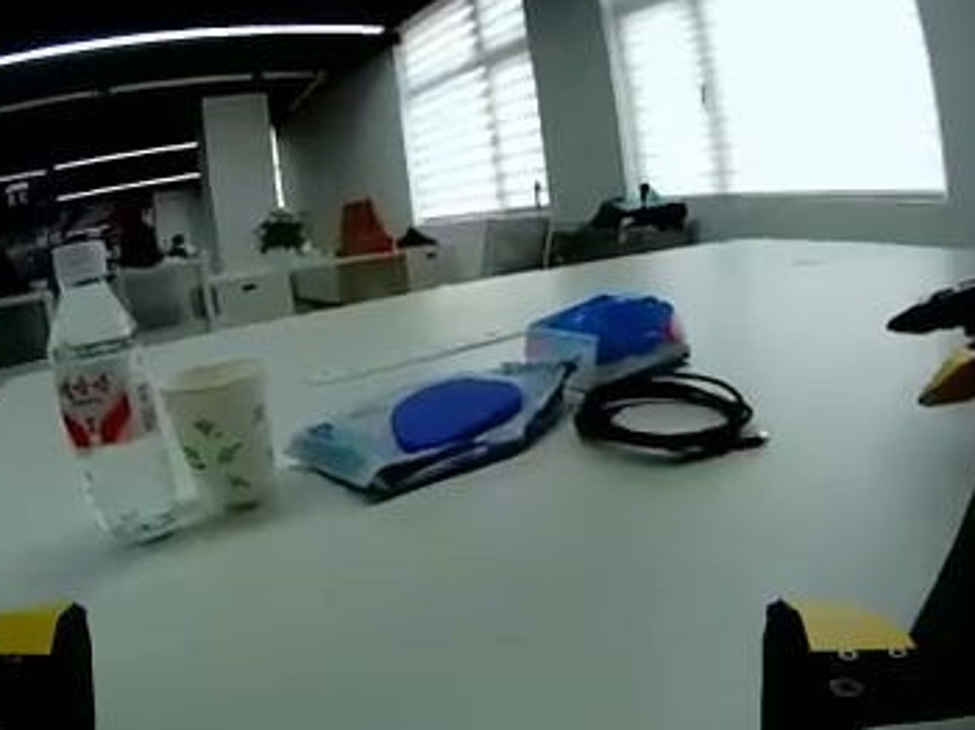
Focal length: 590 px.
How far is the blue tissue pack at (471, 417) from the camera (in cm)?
44.4
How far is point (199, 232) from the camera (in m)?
5.585
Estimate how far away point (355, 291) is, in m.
3.662
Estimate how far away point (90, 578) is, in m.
0.266
